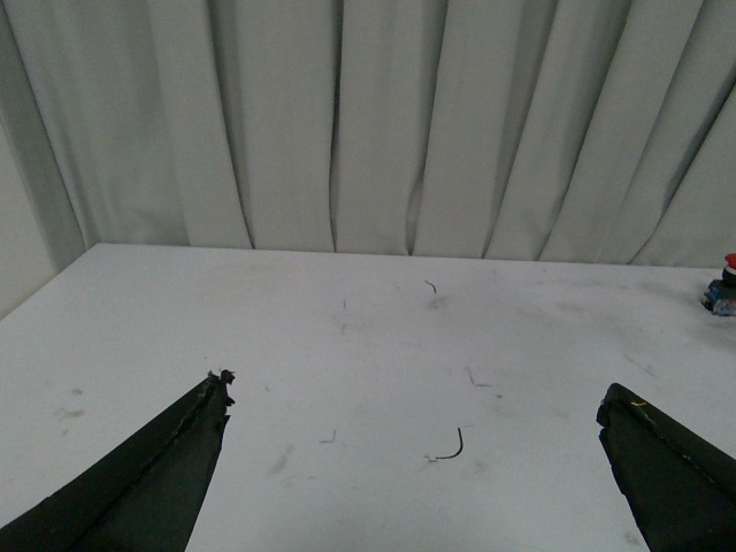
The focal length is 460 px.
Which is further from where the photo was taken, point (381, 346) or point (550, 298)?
point (550, 298)

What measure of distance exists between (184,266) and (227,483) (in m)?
0.38

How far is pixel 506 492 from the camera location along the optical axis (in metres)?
0.36

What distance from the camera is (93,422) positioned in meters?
0.41

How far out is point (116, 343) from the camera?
50.6 centimetres

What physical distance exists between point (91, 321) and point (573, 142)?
0.63 m

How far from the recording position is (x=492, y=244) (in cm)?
68.3

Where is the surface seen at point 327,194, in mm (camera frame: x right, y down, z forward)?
(-57, -122, 635)

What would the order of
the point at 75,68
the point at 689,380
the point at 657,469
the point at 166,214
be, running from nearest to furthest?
the point at 657,469 → the point at 689,380 → the point at 75,68 → the point at 166,214

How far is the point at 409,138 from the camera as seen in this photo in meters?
0.58

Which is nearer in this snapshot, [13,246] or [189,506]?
[189,506]

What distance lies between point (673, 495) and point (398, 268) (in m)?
0.59

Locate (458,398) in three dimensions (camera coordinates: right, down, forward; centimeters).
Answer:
(8.8, 11.4, 45.2)

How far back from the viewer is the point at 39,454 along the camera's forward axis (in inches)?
14.85

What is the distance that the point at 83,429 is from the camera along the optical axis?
0.40 metres

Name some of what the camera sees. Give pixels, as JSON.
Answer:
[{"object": "red-capped switch", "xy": [727, 289]}]

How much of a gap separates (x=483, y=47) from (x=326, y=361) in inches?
15.35

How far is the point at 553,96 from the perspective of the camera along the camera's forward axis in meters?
0.54
